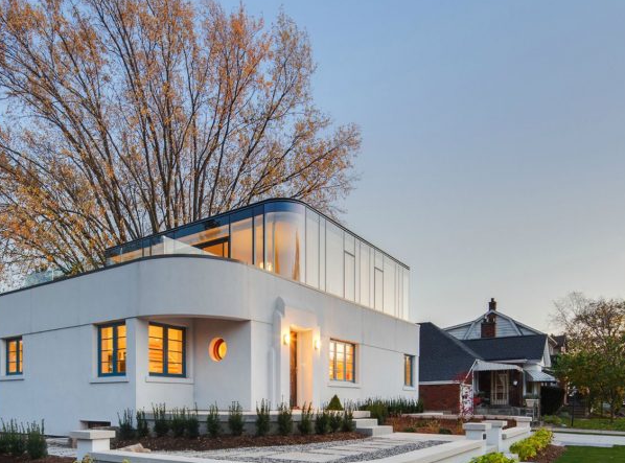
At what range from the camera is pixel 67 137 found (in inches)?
882

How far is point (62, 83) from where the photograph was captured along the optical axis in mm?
21812

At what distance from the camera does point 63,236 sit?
22.4 meters

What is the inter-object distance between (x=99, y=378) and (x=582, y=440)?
1606cm

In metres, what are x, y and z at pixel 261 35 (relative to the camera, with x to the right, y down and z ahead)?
(-2.04, -7.88, 25.03)

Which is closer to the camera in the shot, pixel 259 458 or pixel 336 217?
pixel 259 458

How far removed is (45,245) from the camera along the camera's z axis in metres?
21.8

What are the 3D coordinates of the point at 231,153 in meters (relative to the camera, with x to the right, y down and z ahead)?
(-3.40, -3.29, 26.18)

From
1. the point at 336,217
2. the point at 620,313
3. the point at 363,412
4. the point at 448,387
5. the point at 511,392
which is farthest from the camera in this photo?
the point at 620,313

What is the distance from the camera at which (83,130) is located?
2283 cm

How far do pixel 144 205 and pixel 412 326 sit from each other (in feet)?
40.9

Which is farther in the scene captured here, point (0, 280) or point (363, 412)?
point (0, 280)

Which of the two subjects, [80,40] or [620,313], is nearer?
[80,40]

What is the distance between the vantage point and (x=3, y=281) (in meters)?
21.6

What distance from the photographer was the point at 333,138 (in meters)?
26.2

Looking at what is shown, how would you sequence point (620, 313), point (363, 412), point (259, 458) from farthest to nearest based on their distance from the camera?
point (620, 313)
point (363, 412)
point (259, 458)

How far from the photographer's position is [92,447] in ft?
29.2

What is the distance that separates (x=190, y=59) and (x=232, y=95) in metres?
2.13

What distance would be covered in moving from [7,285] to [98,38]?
9554mm

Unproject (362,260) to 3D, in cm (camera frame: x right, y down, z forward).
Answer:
(176, 104, 2256)

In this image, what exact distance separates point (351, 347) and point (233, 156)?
32.2 ft

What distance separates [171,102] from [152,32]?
2.61 meters

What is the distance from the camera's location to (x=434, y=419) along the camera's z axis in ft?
66.9
